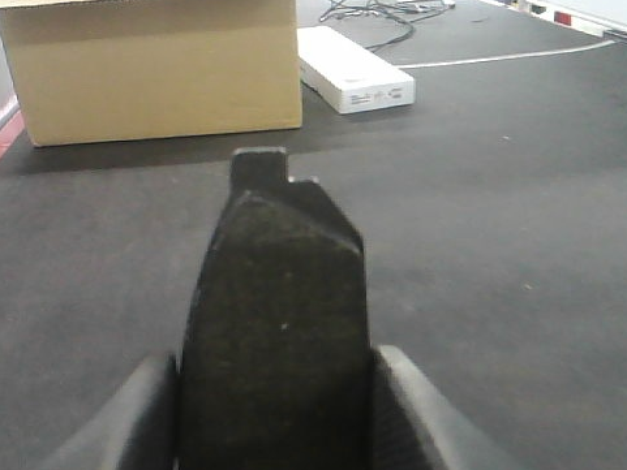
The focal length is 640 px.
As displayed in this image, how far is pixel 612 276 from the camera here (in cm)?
64.2

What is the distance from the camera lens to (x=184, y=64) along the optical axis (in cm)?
100.6

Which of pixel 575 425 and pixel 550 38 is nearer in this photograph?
pixel 575 425

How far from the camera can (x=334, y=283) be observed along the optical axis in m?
0.12

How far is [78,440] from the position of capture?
82mm

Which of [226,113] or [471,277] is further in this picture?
[226,113]

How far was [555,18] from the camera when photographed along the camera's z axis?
181.0cm

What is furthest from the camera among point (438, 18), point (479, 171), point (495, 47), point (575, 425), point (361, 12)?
point (361, 12)

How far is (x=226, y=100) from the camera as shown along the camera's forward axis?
104.1cm

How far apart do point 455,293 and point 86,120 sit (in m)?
0.69

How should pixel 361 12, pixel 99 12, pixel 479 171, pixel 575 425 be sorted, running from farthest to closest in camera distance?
1. pixel 361 12
2. pixel 99 12
3. pixel 479 171
4. pixel 575 425

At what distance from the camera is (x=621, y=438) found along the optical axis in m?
0.46

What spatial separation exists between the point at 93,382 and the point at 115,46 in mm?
625

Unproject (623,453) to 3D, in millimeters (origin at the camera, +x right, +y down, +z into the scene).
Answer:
(207, 146, 450)

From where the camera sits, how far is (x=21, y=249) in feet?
2.43

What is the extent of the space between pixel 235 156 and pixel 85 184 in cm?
82.2

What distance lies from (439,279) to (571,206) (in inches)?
9.12

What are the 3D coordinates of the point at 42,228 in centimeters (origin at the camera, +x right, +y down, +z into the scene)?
(-33.7, -0.8, 78.6)

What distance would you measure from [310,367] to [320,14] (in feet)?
6.64

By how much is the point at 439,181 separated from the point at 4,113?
86.2 centimetres

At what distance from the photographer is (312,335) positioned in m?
0.12

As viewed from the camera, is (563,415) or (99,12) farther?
(99,12)

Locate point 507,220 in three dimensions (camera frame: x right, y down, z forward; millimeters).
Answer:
(220, -17, 753)
